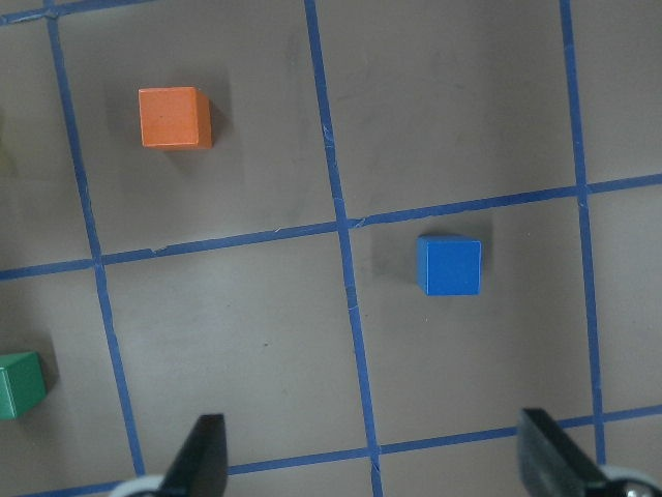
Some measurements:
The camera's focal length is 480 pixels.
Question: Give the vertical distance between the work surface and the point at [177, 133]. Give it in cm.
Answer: About 4.8 cm.

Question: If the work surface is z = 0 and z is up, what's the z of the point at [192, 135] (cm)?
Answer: About 4.8 cm.

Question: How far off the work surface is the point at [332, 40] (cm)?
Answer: About 0.0 cm.

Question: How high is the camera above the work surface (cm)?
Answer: About 46.9 cm.

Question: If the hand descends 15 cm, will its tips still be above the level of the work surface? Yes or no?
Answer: Yes.

